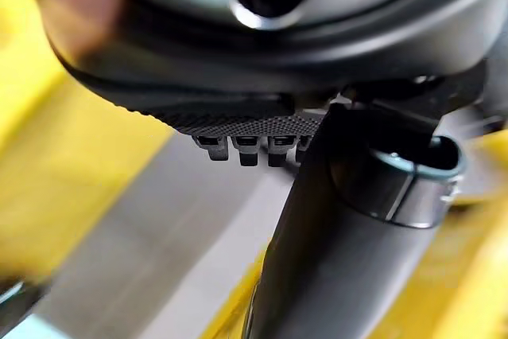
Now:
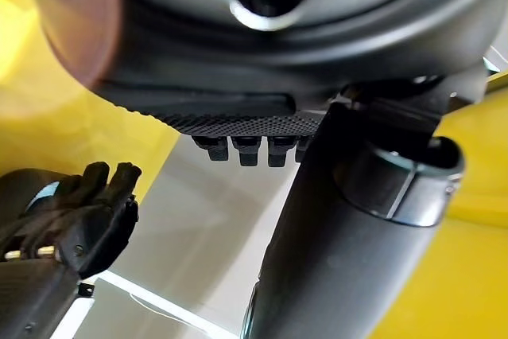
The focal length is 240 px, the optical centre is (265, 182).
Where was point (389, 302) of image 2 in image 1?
on the gripper
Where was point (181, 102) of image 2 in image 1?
on the gripper
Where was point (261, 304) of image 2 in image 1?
on the gripper
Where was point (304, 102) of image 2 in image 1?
on the gripper
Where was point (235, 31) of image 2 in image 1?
on the gripper
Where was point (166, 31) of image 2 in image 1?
on the gripper
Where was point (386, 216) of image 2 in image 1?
on the gripper
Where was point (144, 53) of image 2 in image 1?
on the gripper
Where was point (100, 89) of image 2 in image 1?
on the gripper
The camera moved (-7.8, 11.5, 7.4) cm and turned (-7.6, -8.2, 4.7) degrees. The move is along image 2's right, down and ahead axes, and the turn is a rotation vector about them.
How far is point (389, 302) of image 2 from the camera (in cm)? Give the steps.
In image 1: it moves with the camera, so can't triangulate
Depth by eye ~ 6.6 cm
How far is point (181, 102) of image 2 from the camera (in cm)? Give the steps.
In image 1: it moves with the camera, so can't triangulate
Depth by eye ~ 6.2 cm
